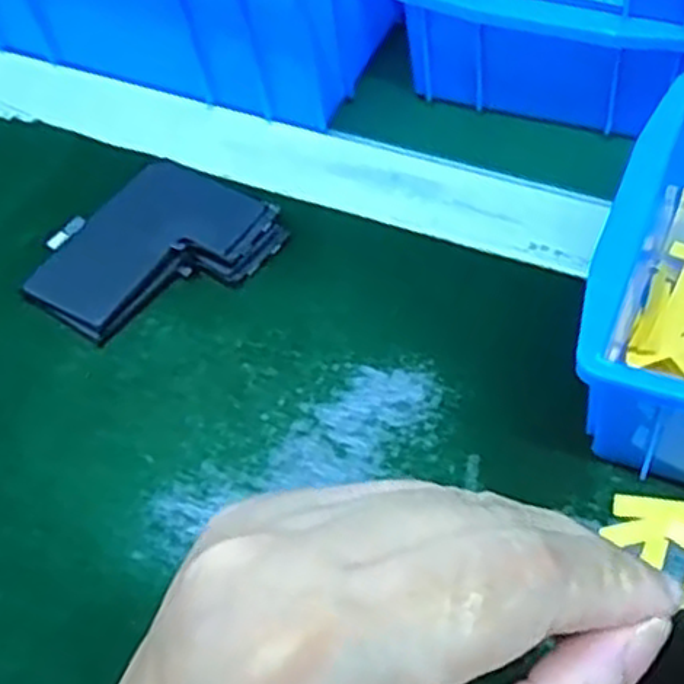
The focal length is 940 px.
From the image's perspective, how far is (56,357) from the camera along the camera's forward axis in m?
0.354

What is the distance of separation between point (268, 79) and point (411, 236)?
3.72 inches

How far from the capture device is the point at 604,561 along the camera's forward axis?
154 millimetres

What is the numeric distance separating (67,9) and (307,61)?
0.364 feet

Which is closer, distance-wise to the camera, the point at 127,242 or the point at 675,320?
the point at 675,320

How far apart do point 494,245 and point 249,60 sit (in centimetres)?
12.8

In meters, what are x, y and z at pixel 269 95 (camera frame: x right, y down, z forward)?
(-0.029, -0.105, 0.404)

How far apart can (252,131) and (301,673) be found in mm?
312

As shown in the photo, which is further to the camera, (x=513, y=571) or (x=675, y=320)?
(x=675, y=320)

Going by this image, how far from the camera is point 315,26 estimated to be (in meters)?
0.367

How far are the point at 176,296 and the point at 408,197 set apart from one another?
0.098m

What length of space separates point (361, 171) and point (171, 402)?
124mm

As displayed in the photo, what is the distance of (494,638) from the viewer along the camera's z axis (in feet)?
0.465

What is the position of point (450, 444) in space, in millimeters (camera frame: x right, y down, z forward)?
(37, 34, 314)

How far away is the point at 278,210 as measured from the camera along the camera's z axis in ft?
1.227

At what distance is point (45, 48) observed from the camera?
0.449 meters

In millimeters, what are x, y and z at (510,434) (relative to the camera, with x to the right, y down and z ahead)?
(57, 31, 313)

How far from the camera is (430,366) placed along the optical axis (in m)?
0.334

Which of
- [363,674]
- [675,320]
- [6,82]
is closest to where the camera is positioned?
[363,674]

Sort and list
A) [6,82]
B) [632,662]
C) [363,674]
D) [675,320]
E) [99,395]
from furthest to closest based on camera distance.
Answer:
[6,82] > [99,395] > [675,320] > [632,662] > [363,674]

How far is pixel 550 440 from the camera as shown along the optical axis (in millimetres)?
310

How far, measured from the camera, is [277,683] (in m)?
0.136
